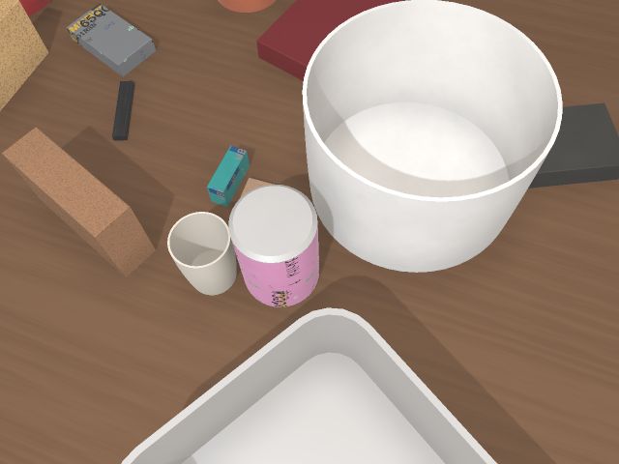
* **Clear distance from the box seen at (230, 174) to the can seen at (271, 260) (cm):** 6 centimeters
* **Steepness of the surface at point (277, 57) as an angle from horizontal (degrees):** 89°
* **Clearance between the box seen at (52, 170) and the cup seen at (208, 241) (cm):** 4 centimeters
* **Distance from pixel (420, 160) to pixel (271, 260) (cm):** 24 centimeters
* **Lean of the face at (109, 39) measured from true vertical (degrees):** 90°
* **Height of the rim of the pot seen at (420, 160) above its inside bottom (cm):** 14 centimeters
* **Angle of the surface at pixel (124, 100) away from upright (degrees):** 89°
